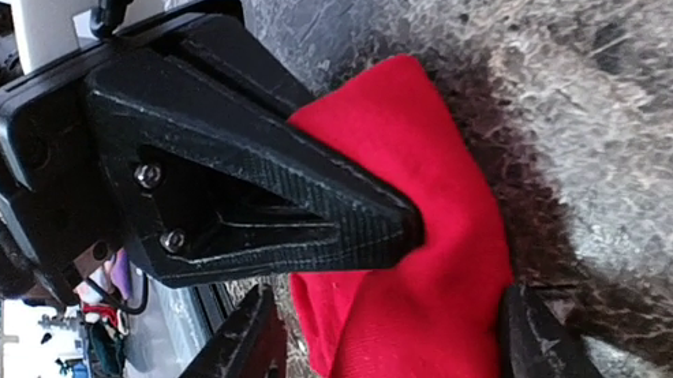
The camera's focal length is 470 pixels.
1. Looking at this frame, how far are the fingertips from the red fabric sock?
0.8 centimeters
